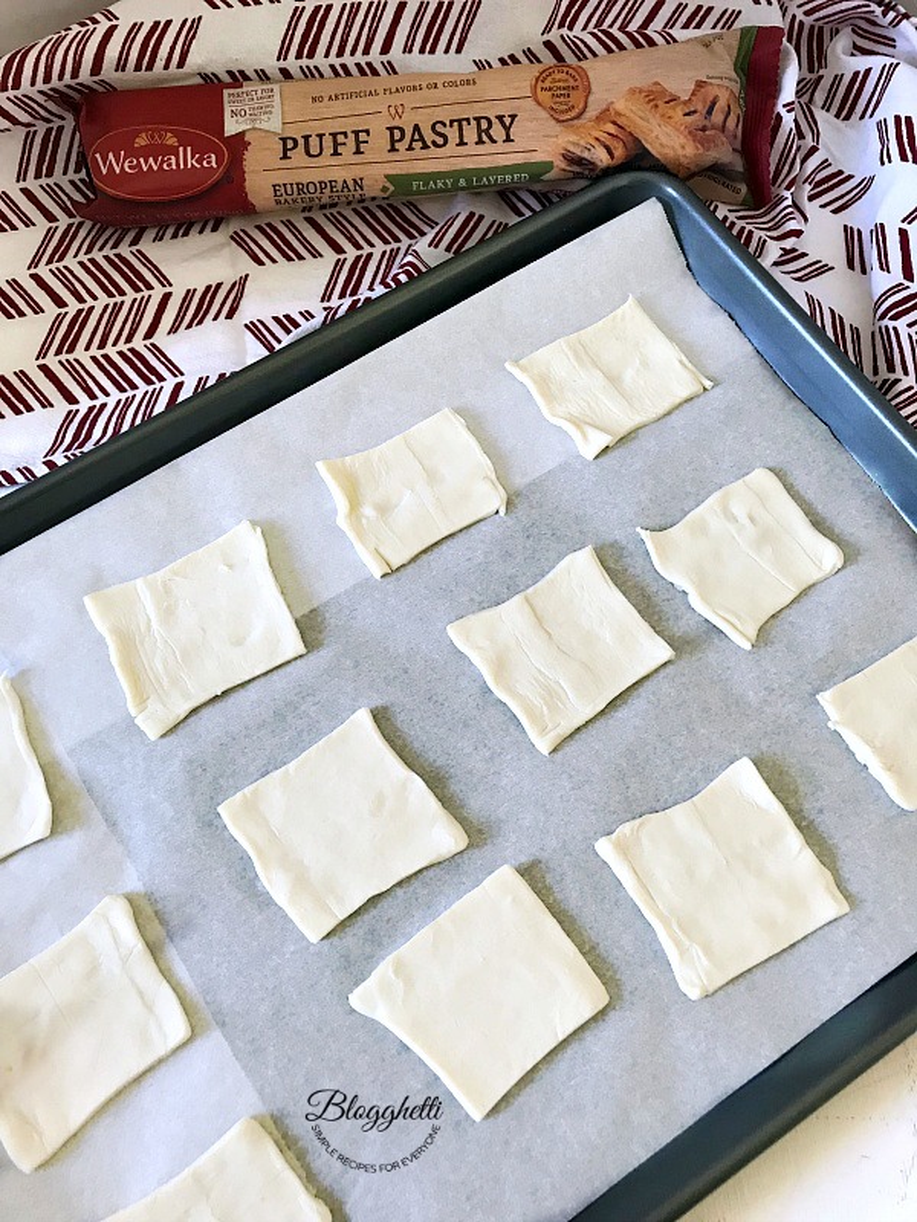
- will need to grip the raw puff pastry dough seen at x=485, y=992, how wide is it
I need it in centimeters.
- Looks like 5.9 cm.
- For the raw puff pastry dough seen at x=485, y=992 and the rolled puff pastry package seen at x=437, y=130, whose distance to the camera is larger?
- I think the rolled puff pastry package.
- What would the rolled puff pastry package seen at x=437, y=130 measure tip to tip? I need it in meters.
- About 0.259 m, I think.
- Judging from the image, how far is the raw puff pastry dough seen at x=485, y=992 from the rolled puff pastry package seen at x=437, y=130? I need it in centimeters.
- The distance is about 32.1 cm.
